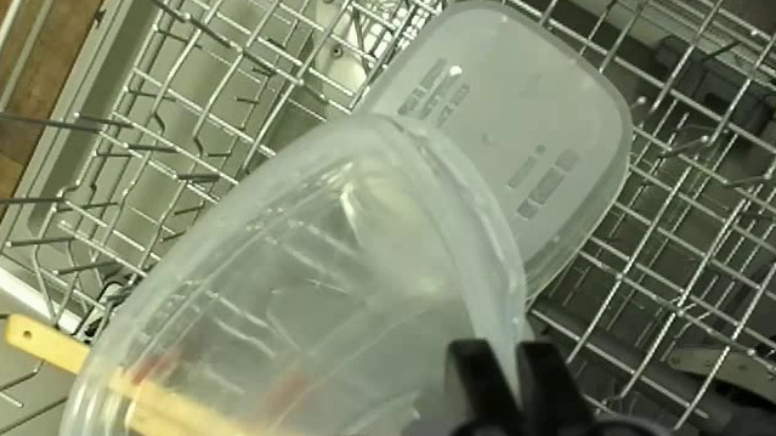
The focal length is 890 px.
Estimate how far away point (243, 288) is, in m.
0.222
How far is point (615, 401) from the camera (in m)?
0.591
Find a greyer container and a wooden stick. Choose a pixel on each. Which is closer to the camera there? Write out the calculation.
Greyer container: at (526, 107), depth ≈ 49.9 cm
Wooden stick: at (47, 343), depth ≈ 66.9 cm
Compare the depths: 49.9 < 66.9
Closer: greyer container
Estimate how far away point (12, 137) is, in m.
1.265
